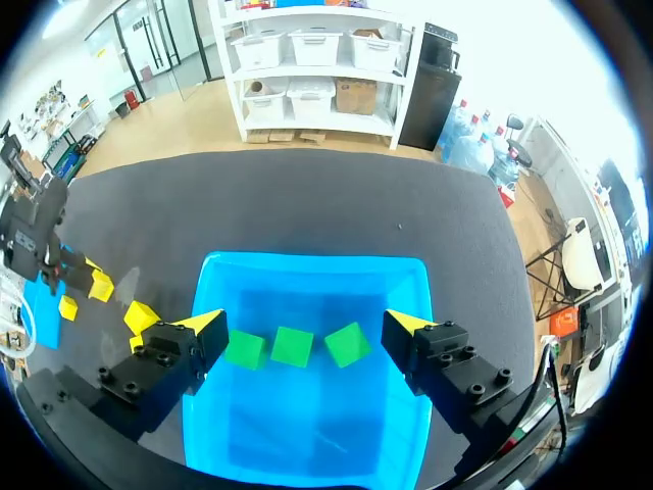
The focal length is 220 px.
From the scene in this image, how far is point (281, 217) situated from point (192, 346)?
0.198 m

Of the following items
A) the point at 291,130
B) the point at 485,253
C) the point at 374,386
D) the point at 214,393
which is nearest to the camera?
the point at 214,393

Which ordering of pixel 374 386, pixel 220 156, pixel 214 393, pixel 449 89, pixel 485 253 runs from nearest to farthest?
pixel 214 393
pixel 374 386
pixel 485 253
pixel 220 156
pixel 449 89

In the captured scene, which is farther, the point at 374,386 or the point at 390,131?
the point at 390,131

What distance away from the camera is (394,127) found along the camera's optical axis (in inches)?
47.93

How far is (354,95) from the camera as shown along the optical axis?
3.866 ft

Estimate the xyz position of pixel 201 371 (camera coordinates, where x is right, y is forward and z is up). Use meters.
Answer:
(-0.051, 0.074, -0.060)

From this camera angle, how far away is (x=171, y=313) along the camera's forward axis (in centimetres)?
19.9

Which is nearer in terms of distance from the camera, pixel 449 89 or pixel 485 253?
pixel 485 253

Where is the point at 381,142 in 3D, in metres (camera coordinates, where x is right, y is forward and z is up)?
(0.475, 1.370, 0.680)

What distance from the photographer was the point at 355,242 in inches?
9.35

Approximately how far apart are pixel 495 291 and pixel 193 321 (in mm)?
314

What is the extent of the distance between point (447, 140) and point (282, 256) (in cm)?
152.8

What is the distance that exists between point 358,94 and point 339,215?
1319 mm

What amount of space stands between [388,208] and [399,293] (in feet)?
0.402

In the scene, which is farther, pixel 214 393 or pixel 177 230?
pixel 177 230

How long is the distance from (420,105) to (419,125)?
0.152 m

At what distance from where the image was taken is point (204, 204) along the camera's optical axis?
271 mm

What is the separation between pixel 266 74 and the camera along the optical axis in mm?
957

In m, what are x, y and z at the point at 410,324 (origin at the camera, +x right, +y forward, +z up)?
(0.049, 0.095, -0.043)

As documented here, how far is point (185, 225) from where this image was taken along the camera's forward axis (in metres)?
0.256

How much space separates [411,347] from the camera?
8.2cm

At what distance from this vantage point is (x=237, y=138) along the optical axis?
1486mm
